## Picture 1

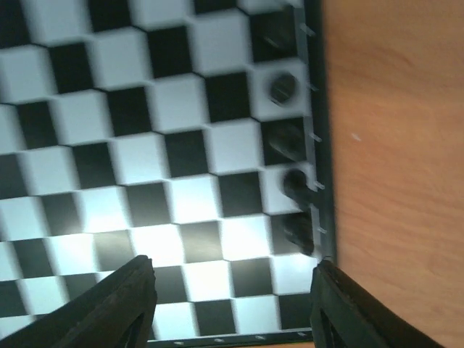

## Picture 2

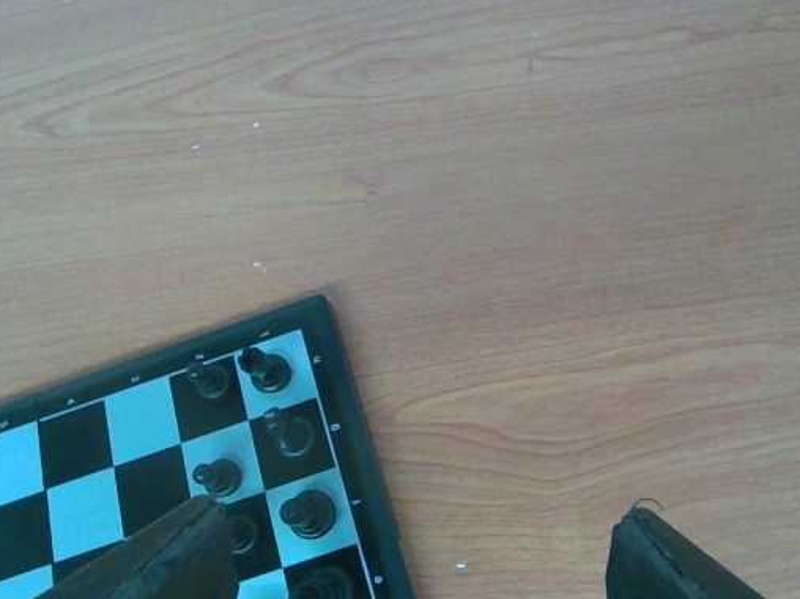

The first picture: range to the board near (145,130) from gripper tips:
0.12 m.
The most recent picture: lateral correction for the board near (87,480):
Left.
